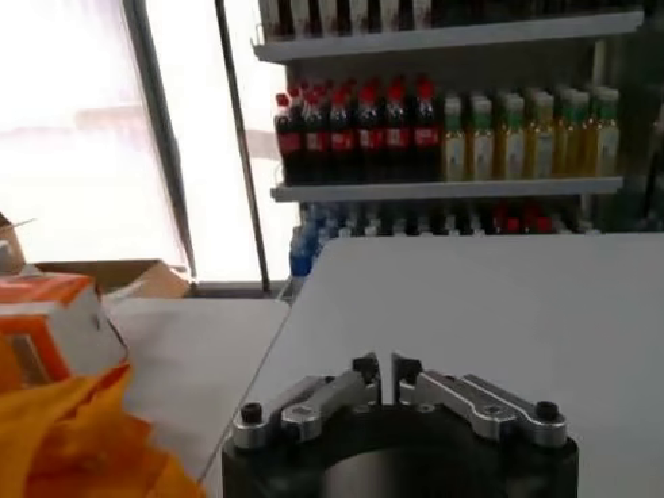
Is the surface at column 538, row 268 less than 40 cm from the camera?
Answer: nope
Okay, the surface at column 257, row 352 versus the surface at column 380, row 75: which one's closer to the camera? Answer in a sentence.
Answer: That's the surface at column 257, row 352.
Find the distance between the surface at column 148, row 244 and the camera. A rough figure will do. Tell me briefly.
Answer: About 218 cm.
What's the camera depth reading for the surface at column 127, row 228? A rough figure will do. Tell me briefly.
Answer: Maybe 216 cm.
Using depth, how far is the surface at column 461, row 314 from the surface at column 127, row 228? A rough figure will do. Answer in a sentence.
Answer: I get 203 cm.
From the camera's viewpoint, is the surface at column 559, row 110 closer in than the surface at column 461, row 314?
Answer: nope
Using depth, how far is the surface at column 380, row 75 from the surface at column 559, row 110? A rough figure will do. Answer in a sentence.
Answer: The distance is about 54 cm.
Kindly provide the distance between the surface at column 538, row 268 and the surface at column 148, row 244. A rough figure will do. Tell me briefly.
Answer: Close to 200 cm.
